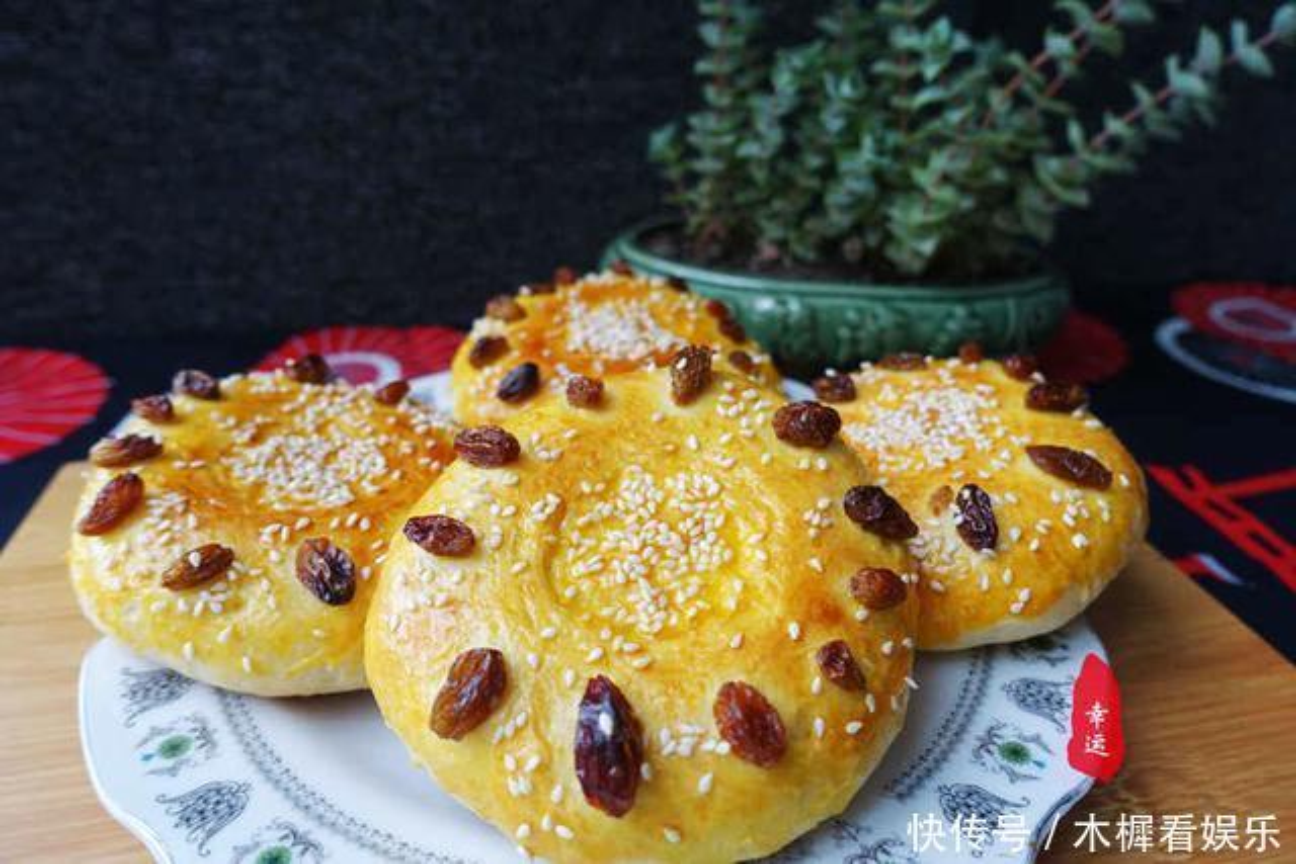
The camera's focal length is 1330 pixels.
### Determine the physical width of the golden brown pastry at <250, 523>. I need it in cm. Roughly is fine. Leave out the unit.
8

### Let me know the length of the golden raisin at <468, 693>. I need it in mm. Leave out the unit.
18

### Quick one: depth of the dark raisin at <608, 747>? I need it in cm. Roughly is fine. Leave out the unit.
23

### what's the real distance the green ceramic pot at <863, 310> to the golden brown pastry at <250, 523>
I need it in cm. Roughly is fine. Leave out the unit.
20

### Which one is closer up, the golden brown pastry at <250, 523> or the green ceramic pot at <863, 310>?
golden brown pastry

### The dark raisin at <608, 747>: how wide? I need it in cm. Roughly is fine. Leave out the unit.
1

